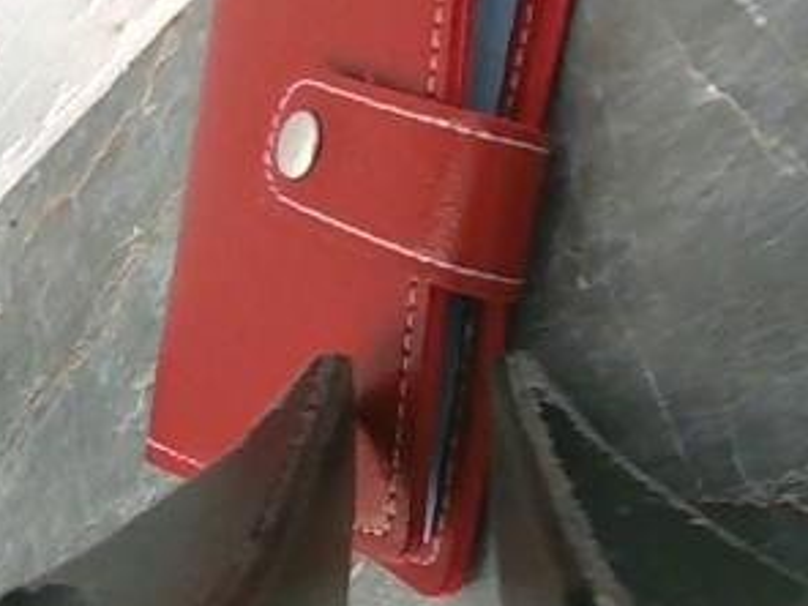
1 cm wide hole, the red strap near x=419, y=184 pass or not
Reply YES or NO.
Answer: NO.
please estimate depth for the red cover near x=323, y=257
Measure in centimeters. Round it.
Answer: The depth of the red cover near x=323, y=257 is 17 cm.
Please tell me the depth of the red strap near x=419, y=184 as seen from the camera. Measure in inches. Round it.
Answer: From the viewpoint of this photo, the red strap near x=419, y=184 is 6 in away.
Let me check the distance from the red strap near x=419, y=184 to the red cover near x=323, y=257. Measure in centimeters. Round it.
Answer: A straight line from the red strap near x=419, y=184 to the red cover near x=323, y=257 would be 2 cm long.
